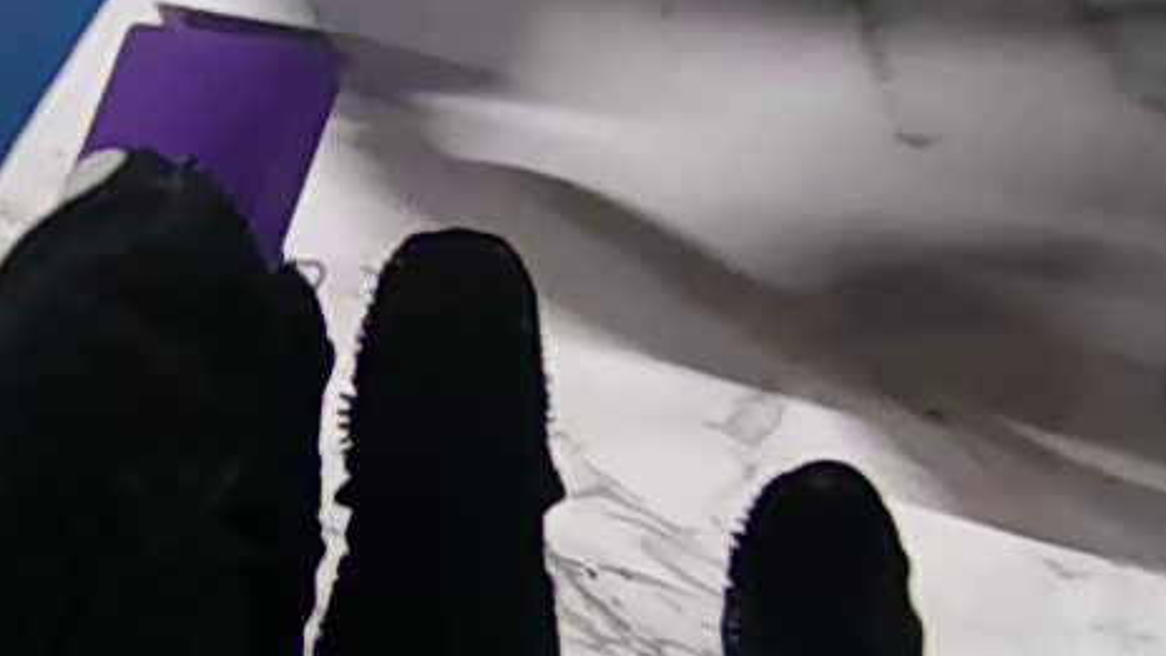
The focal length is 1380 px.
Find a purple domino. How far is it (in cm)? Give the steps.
Position in the image: (222, 89)
Opposite edges: (112, 80), (315, 152)
Span in the image = √((315 - 112)² + (152 - 80)²) = 215 px
Physical span ≈ 1.9 cm
Distance = focal length · physical span / span in the image = 1380 · 1.9 / 215 = 12.2 cm
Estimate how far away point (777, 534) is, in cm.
12.9
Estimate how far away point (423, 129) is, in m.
0.127
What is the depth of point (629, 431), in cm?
17.1
